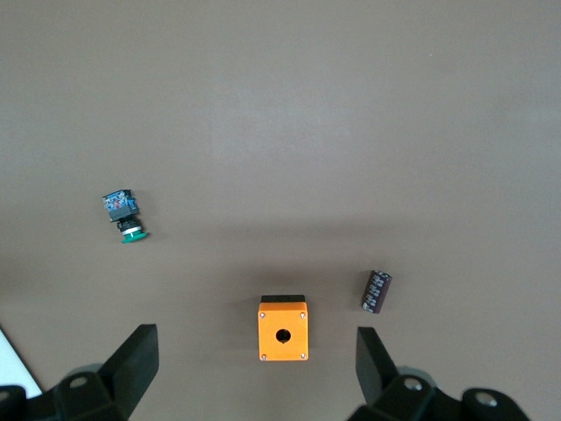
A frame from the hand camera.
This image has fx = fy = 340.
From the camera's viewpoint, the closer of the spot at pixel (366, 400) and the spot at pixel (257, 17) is the spot at pixel (366, 400).
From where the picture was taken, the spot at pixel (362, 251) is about 54.2 cm away.
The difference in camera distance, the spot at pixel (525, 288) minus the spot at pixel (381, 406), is 45.3 cm.
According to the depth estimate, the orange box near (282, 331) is 50.9 cm from the camera.
